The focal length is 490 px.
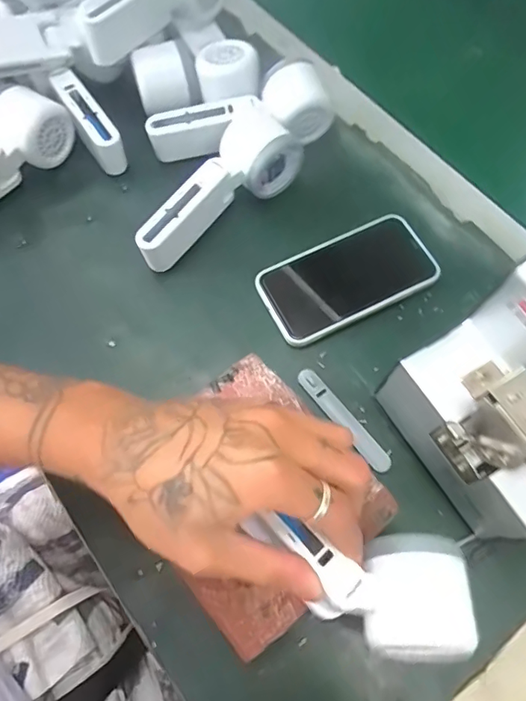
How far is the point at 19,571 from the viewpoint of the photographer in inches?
17.54

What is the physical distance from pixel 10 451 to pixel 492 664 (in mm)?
319

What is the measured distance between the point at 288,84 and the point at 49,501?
0.463 meters

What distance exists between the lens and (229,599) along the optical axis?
0.288m

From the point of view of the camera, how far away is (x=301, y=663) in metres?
0.311

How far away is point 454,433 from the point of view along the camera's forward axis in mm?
293

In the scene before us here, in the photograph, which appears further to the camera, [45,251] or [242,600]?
[45,251]

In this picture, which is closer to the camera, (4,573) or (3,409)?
(3,409)

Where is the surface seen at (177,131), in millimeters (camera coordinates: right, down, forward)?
(-76, -194, 433)

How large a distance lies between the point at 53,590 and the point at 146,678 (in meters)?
0.122

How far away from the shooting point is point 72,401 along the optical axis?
0.820 feet

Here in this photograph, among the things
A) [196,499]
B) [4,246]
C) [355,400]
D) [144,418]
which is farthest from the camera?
[4,246]

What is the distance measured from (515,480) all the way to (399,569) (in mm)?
84

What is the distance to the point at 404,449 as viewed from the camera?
0.368 m

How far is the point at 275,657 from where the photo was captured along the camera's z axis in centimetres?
31.3

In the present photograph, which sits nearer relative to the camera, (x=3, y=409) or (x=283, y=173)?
(x=3, y=409)

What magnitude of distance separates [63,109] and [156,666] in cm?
51.4

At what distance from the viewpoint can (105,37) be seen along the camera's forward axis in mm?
432

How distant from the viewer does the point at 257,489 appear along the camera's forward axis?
22.3cm

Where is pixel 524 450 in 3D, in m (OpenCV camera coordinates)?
(0.143, 0.054, 0.267)

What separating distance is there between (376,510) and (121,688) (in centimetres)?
30.7

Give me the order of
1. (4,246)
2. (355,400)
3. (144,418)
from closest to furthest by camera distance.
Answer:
1. (144,418)
2. (355,400)
3. (4,246)

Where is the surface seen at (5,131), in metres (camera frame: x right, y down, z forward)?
(-0.217, -0.184, 0.413)
